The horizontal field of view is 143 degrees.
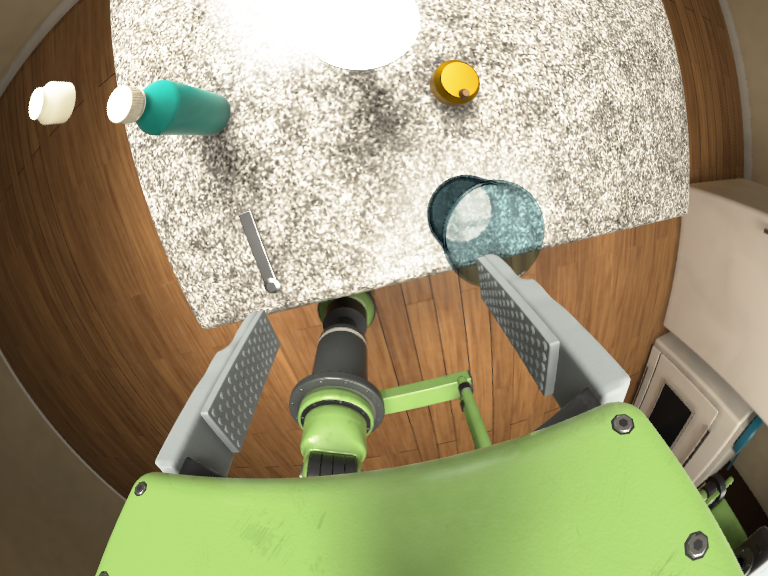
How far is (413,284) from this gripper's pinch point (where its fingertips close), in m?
1.310

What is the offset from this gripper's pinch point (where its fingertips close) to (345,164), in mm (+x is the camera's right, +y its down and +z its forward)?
(-41, -159, 208)

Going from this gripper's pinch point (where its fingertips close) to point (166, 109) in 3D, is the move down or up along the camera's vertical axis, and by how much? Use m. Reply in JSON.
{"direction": "up", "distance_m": 0.166}

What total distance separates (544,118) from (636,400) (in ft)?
9.519

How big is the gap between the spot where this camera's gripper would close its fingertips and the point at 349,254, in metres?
0.267

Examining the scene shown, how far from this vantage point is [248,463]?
2.060 metres

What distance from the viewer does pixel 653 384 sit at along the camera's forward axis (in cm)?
174.3

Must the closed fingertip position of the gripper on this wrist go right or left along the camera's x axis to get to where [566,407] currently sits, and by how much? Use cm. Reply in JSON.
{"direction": "right", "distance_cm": 4.8}

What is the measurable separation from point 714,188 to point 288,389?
3.000 m

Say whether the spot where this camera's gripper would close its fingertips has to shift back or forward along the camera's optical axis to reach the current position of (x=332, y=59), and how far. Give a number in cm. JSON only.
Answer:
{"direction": "forward", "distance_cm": 4.4}

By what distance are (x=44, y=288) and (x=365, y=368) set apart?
263.6cm

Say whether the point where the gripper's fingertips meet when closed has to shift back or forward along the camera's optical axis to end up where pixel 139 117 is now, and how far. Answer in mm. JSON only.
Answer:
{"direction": "forward", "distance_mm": 25}

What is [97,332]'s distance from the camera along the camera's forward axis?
147.9 centimetres

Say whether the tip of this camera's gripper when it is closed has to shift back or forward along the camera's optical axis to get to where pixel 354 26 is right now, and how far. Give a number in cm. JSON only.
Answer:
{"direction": "forward", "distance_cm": 3.3}

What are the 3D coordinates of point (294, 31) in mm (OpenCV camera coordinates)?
(-109, -313, 273)

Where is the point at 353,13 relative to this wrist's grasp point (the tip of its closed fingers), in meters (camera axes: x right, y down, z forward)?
(-0.018, -0.223, 0.027)

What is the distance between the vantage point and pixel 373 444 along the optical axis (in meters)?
1.959

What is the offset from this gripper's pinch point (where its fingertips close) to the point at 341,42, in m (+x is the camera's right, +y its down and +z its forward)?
(-0.027, -0.198, 0.038)

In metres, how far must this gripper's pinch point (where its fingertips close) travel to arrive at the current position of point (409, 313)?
1.380

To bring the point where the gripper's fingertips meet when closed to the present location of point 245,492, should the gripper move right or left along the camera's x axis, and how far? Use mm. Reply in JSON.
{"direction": "left", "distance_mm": 19}
